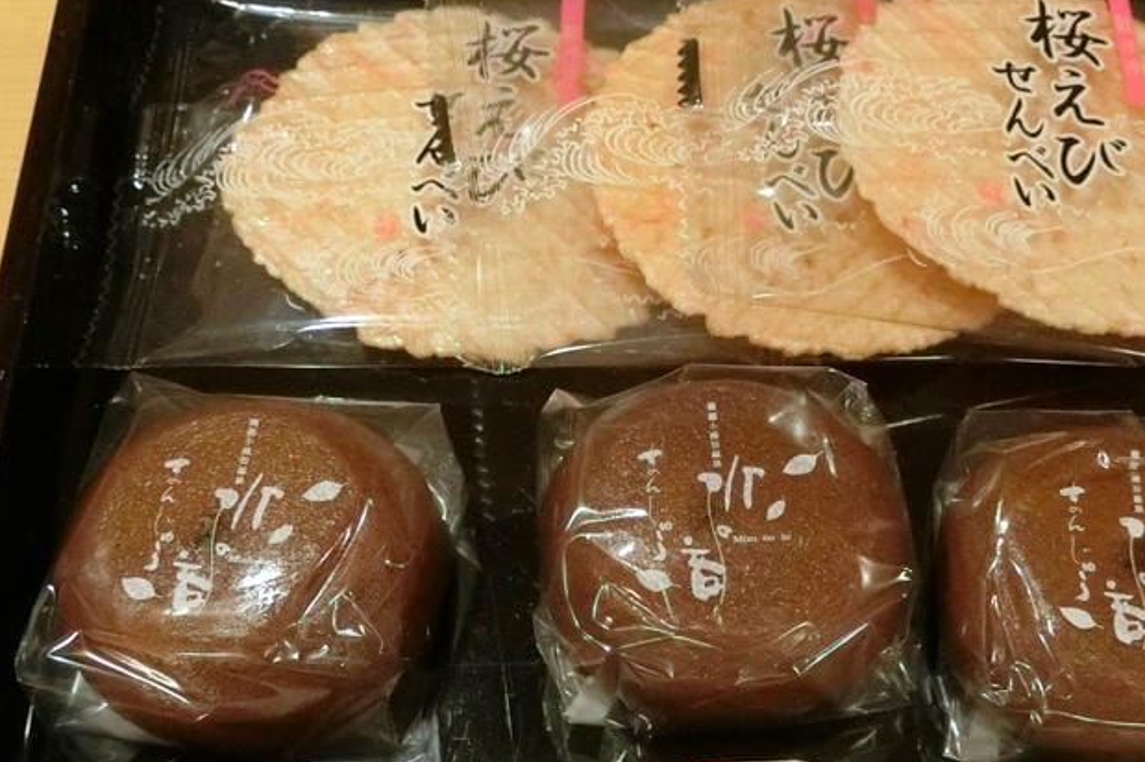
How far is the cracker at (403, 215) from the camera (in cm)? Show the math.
Edge pixels: (326, 37), (600, 341)
Actual span ≈ 8.0 cm
Apparent span = √((600 - 326)² + (341 - 37)²) = 409 px
Focal length ≈ 1600 px
Distance from the camera = focal length · actual span / apparent span = 1600 · 8.0 / 409 = 31.3 cm
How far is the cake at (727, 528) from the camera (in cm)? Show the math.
Edge pixels: (539, 550), (916, 550)
Actual span ≈ 6.3 cm
Apparent span = 916 - 539 = 377 px
Distance from the camera = focal length · actual span / apparent span = 1600 · 6.3 / 377 = 26.7 cm
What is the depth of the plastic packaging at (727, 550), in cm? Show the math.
Edge pixels: (540, 550), (916, 550)
Actual span ≈ 6.3 cm
Apparent span = 916 - 540 = 376 px
Distance from the camera = focal length · actual span / apparent span = 1600 · 6.3 / 376 = 26.8 cm
